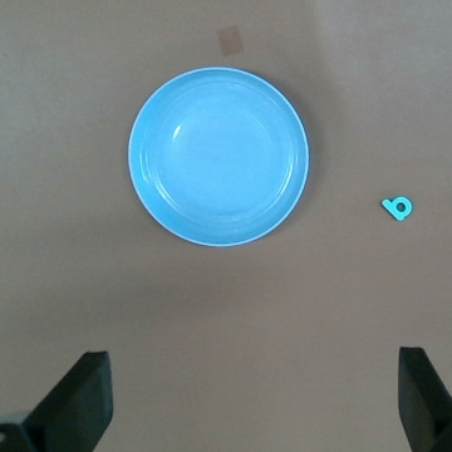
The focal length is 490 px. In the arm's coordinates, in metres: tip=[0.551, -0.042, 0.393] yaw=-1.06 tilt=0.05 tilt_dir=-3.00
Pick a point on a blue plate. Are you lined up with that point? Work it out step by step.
Blue plate: at (217, 150)
Going straight down, the gripper lands at: (285, 182)
Error right in the picture ≈ -0.077 m
Error up in the picture ≈ 0.037 m
Picture right, in the arm's axes = (cos(yaw), sin(yaw)) = (cos(-1.06), sin(-1.06)) = (0.489, -0.872)
Picture up, in the arm's axes = (-sin(yaw), cos(yaw)) = (0.872, 0.489)
Move = error right × picture right + error up × picture up = -0.077 × (0.489, -0.872) + 0.037 × (0.872, 0.489) = (-0.005, 0.085) m
New position = tip + move = (0.551, -0.042) + (-0.005, 0.085) = (0.546, 0.043) m
Distance to move = √((-0.005)² + 0.085²) = 0.085 m
Lined up (within 0.02 m)? 0.085 ≥ 0.02, so no
